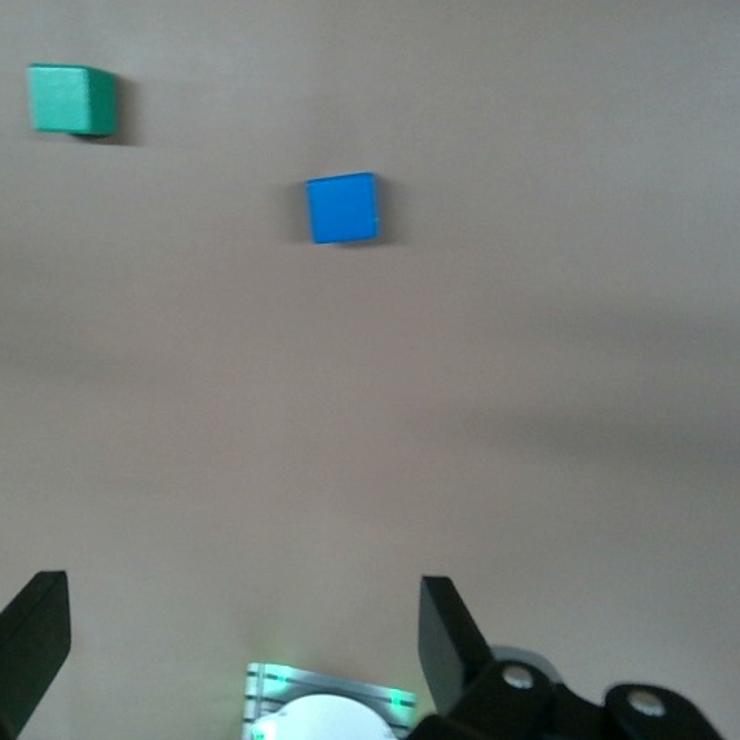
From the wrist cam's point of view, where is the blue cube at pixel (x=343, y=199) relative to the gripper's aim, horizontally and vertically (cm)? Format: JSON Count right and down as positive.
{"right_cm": 5.4, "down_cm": -15.8}
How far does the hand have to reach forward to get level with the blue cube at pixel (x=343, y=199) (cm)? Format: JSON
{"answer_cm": 31.6}
